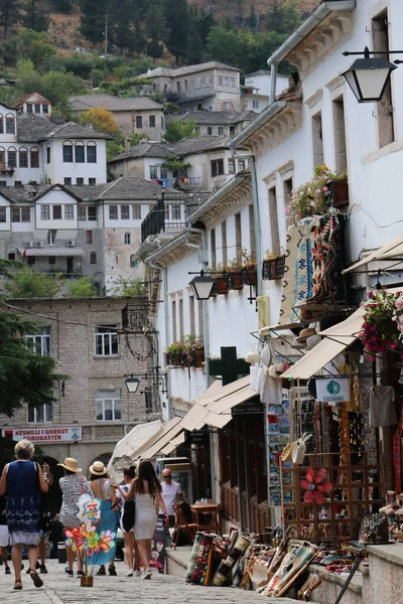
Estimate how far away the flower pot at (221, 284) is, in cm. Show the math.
Opposite edges: (221, 276), (221, 294)
Physical size ≈ 35.3 cm
Size in pixels = 294 - 276 = 18 px
Focal length ≈ 1410 px
Depth = focal length × physical size / size in pixels = 1410 × 35.3 / 18 = 2765.2 cm
